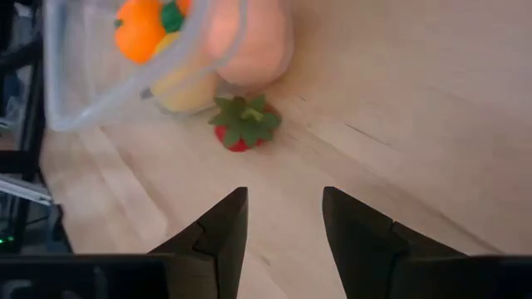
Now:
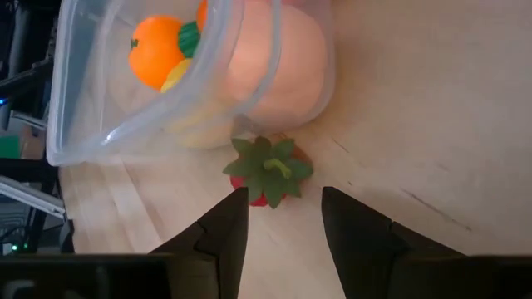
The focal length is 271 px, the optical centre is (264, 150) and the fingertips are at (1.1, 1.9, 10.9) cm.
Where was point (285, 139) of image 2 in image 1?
[257, 96]
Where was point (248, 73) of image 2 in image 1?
[224, 37]
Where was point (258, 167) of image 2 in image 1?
[236, 118]
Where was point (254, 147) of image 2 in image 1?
[232, 103]
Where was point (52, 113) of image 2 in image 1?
[50, 88]
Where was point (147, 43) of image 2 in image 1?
[131, 23]
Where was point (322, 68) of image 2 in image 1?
[283, 32]
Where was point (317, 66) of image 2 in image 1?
[279, 30]
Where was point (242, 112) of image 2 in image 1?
[221, 72]
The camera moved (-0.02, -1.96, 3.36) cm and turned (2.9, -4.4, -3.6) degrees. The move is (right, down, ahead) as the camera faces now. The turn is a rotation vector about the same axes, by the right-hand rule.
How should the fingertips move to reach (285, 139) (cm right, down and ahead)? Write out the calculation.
In image 1: (257, 96)
Lens distortion: small
With the camera's turn undone = (257, 96) rotated by (-2.9, 4.4, 3.6) degrees = (281, 110)
Disparity in y = 110 - 139 = -29 px
Pixels from centre = 110 - 150 = -40 px
Depth = (focal length * move down - pixels from centre * move ahead) / disparity = (271 * (-1.96) - (-40) * 3.36) / (-29) = (-531.16 - (-134.4)) / (-29) = -396.76 / (-29) = 13.7 cm
Right of the camera = (x - centre x) * depth / focal length = (285 - 264) * 13.7 / 271 = 1.1 cm
Down from the camera = (y - centre y) * depth / focal length = (139 - 150) * 13.7 / 271 = -0.6 cm
Offset = (right, down, depth) - fingertips = (1.1, -0.6, 13.7) - (1.1, 1.9, 10.9) = (0.0, -2.5, 2.8) cm
Between the fingers? no
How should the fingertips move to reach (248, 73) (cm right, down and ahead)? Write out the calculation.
In image 1: (224, 37)
Lens distortion: small
With the camera's turn undone = (224, 37) rotated by (-2.9, 4.4, 3.6) degrees = (252, 52)
Disparity in y = 52 - 73 = -21 px
Pixels from centre = 52 - 150 = -98 px
Depth = (focal length * move down - pixels from centre * move ahead) / disparity = (271 * (-1.96) - (-98) * 3.36) / (-21) = (-531.16 - (-329.28)) / (-21) = -201.88 / (-21) = 9.6 cm
Right of the camera = (x - centre x) * depth / focal length = (248 - 264) * 9.6 / 271 = -0.6 cm
Down from the camera = (y - centre y) * depth / focal length = (73 - 150) * 9.6 / 271 = -2.7 cm
Offset = (right, down, depth) - fingertips = (-0.6, -2.7, 9.6) - (1.1, 1.9, 10.9) = (-1.7, -4.6, -1.3) cm
Between the fingers? no
